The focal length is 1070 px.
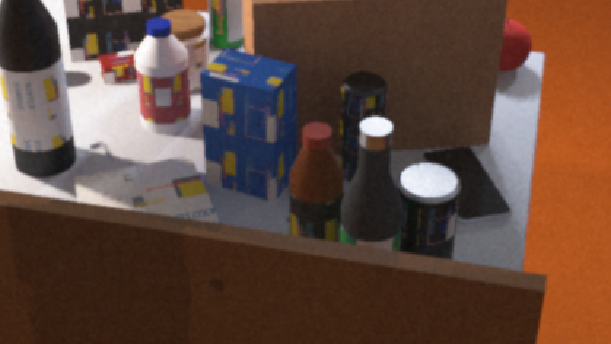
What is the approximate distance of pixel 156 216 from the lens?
0.935 metres

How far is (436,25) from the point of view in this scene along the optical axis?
4.134 feet

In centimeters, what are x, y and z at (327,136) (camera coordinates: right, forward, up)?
(2.2, 107.8, 3.6)

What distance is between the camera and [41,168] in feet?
4.283

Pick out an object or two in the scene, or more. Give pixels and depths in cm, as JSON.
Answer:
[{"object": "box", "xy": [248, 123], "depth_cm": 122.4}, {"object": "can", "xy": [356, 108], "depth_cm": 123.7}, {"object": "bottle", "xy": [317, 187], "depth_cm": 109.5}, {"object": "phone", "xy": [474, 185], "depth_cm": 129.3}]

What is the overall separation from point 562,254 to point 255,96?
1.214 m

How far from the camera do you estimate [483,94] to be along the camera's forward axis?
4.354 feet

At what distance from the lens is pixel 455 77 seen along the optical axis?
1.308 meters

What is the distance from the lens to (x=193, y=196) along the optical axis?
125.3 centimetres

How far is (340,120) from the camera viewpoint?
52.18 inches

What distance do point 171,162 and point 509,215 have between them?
0.410 meters

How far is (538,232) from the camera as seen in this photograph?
7.495 feet

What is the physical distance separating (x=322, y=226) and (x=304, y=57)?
23.8cm

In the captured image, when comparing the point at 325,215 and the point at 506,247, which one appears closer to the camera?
the point at 325,215

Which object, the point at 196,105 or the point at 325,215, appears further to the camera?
the point at 196,105

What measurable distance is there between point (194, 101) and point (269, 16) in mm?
264

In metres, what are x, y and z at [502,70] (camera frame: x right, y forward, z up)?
(0.277, 1.507, 0.143)

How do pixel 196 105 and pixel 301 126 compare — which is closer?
pixel 301 126
